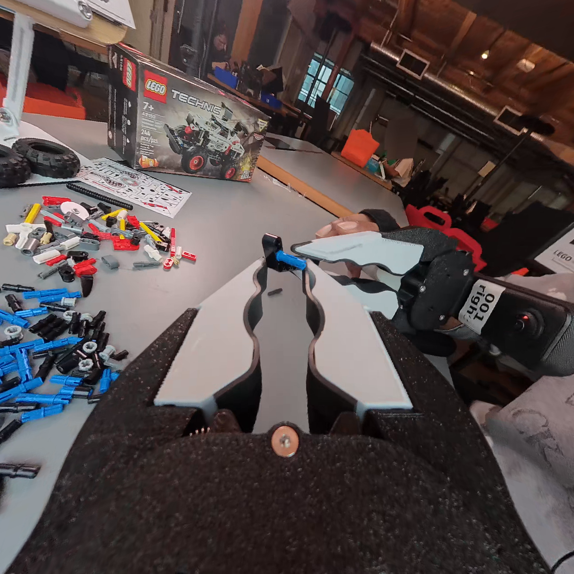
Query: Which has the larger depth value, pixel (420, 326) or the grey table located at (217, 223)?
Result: The grey table located at (217, 223)
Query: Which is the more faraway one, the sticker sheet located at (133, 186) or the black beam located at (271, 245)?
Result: The sticker sheet
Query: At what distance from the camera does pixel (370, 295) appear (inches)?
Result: Approx. 7.4 inches
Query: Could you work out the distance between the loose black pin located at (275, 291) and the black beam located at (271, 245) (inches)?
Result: Approx. 6.9 inches
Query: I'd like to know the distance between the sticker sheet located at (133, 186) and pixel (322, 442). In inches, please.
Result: Approx. 16.4 inches
